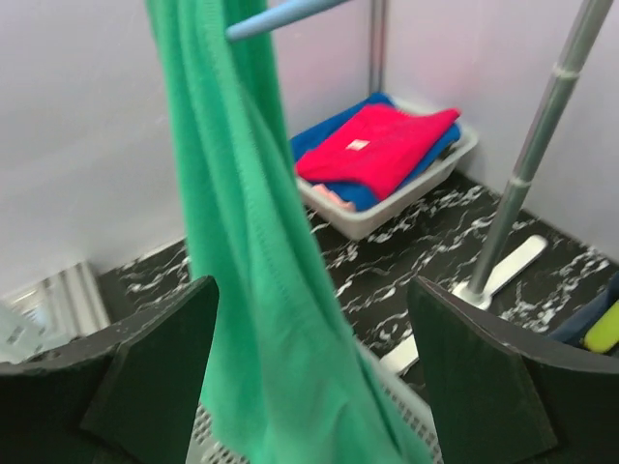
Relative to the camera, is the spot at pixel (556, 112) nearer than the spot at pixel (121, 250)? Yes or no? -> yes
Where along the depth axis is the spot at pixel (12, 330), counting from the camera? (Unit: metres) -> 0.370 m, roughly.
I need to know which is nearer the camera, the spot at pixel (544, 398) or the spot at pixel (96, 15). -> The spot at pixel (544, 398) is in front.
Which one is more distant from the lens: the spot at pixel (192, 444) or the spot at pixel (473, 397)? -> The spot at pixel (192, 444) lies farther out.
I want to know how far the spot at pixel (12, 330) is from the spot at pixel (556, 112). (Unit: metres) -> I'd say 0.559 m.
what is distance between the spot at pixel (121, 250) and the spot at pixel (192, 444)
(Unit: metres) -> It comes to 0.448 m.
